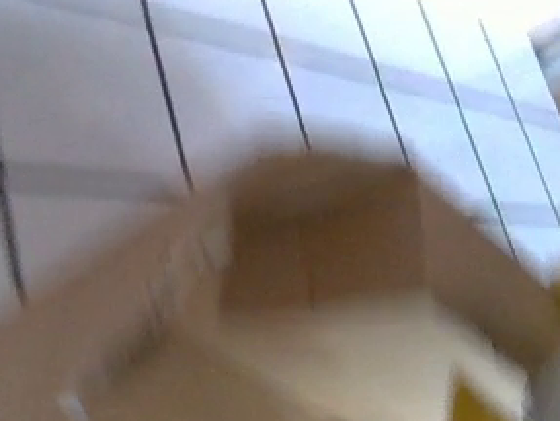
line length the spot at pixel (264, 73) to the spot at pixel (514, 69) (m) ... 0.36
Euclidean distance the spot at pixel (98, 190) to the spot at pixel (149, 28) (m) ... 0.11
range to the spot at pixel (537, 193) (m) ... 0.65
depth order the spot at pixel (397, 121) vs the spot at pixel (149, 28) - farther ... spot at pixel (397, 121)
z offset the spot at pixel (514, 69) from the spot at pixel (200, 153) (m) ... 0.34
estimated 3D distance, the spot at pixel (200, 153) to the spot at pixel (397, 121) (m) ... 0.20
